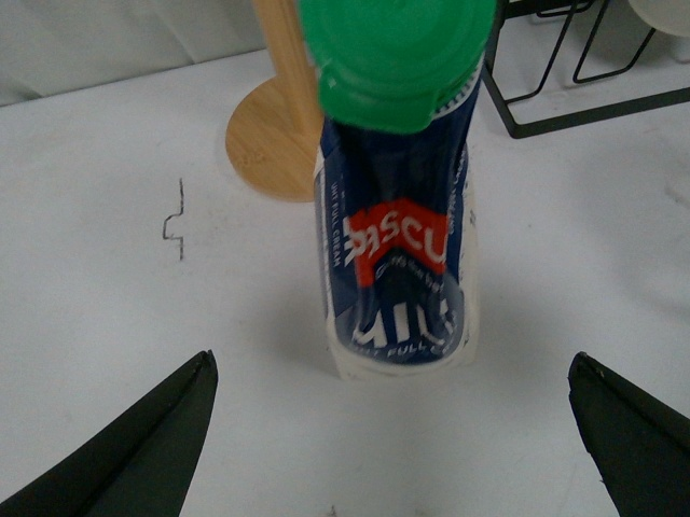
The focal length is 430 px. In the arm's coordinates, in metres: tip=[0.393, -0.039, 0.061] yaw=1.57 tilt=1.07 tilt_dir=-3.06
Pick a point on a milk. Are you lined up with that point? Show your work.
Milk: pixel (394, 248)
Spot straight below the gripper: (393, 447)
Gap right in the image ≈ 0.003 m
Gap up in the image ≈ 0.018 m
Image right, in the arm's axes = (cos(yaw), sin(yaw)) = (cos(1.57), sin(1.57)) = (0.001, 1.000)
Image up, in the arm's axes = (-sin(yaw), cos(yaw)) = (-1.000, 0.001)
Move = gap right × image right + gap up × image up = 0.003 × (0.001, 1.000) + 0.018 × (-1.000, 0.001) = (-0.018, 0.003) m
New position = tip + move = (0.393, -0.039) + (-0.018, 0.003) = (0.375, -0.036) m
Length of the move = √((-0.018)² + 0.003²) = 0.018 m
Lined up (within 0.02 m)? 0.018 < 0.02, so yes
